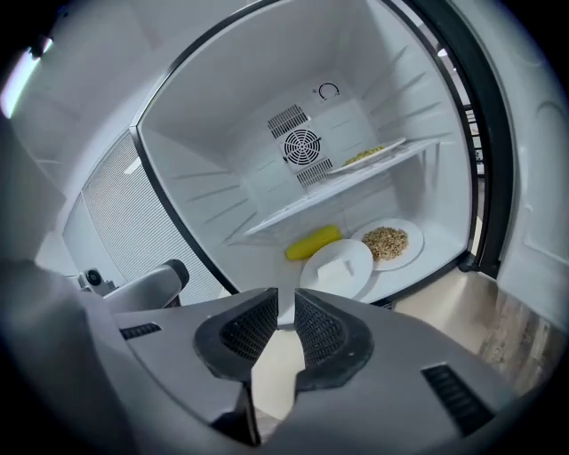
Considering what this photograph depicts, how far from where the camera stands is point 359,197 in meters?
0.31

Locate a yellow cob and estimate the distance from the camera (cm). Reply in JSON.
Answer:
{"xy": [312, 240], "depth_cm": 34.4}

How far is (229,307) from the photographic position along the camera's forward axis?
67 millimetres

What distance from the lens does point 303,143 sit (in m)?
0.27

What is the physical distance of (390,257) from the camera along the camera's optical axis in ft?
0.64

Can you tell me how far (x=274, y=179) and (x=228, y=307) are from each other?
0.31 metres

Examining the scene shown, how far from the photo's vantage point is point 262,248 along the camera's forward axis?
30.0 centimetres

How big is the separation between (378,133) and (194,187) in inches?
15.12

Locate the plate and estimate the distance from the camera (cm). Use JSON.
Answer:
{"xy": [359, 259], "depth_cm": 22.3}

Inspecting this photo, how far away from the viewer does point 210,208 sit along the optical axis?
0.678ft

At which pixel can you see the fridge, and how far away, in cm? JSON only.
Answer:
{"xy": [221, 159], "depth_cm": 28.9}

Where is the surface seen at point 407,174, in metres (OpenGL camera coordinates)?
(0.248, 0.101, -0.209)

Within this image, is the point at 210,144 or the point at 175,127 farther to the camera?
the point at 210,144

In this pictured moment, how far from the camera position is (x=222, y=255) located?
0.19 m

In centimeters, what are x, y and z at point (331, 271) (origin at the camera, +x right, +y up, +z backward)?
(8.1, -8.5, -22.6)

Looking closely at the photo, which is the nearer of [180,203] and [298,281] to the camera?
[180,203]

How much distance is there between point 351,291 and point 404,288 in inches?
3.40

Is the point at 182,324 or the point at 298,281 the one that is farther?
the point at 298,281

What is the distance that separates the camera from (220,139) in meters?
0.28

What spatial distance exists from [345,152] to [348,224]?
0.595ft
